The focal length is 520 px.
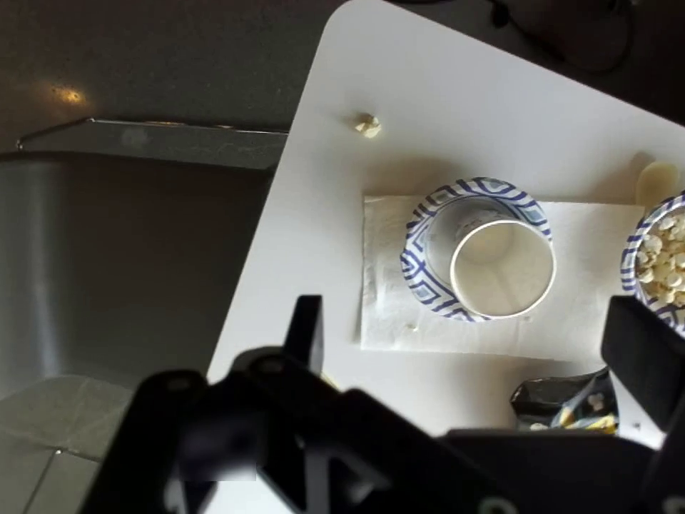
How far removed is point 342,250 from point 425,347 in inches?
5.82

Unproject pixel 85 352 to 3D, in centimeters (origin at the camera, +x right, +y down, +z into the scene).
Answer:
(-47.5, 17.7, 99.2)

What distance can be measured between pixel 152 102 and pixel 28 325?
24.14 inches

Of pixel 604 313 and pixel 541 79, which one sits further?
pixel 604 313

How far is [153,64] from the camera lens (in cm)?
127.2

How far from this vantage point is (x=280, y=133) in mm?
1278

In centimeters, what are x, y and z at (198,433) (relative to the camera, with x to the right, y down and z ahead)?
(-2.7, 3.4, 10.1)

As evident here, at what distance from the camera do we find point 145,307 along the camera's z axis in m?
0.943

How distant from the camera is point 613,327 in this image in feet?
0.501

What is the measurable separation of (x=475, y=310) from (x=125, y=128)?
1.152 m

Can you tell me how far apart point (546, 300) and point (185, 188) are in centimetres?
58.3

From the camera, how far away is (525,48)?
1.147 m

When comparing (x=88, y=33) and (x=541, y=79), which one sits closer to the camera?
(x=541, y=79)

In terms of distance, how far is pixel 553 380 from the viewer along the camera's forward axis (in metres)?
0.565

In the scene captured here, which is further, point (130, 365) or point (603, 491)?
point (130, 365)

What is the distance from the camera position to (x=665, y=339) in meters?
0.128

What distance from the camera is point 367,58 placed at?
0.507 metres

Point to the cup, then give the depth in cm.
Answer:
[503, 268], 46.9 cm
